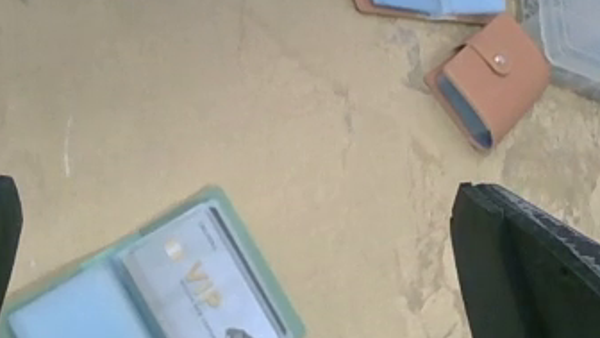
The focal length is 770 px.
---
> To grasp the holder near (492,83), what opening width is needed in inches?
2.9 inches
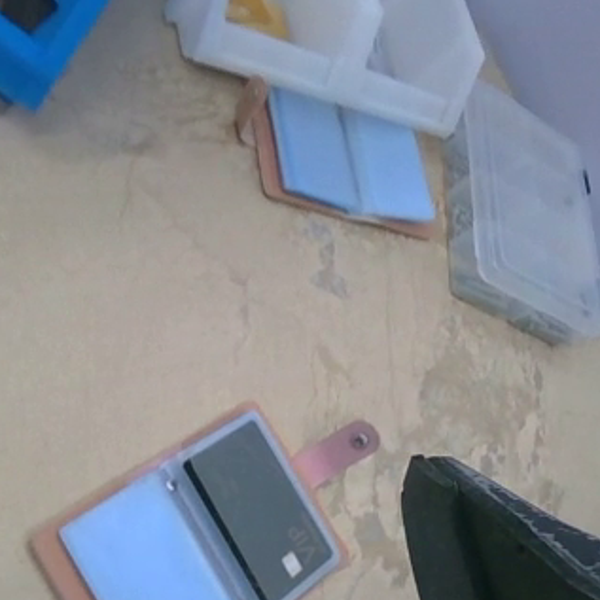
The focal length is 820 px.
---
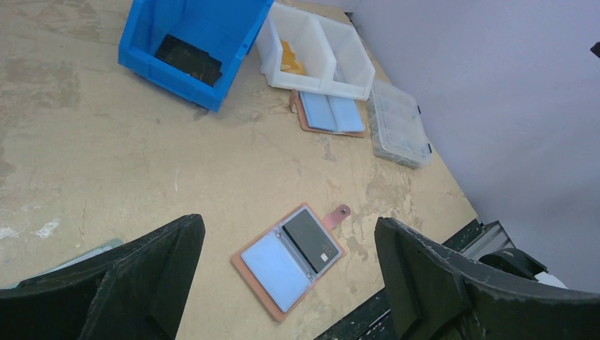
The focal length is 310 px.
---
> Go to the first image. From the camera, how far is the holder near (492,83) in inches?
23.5 inches
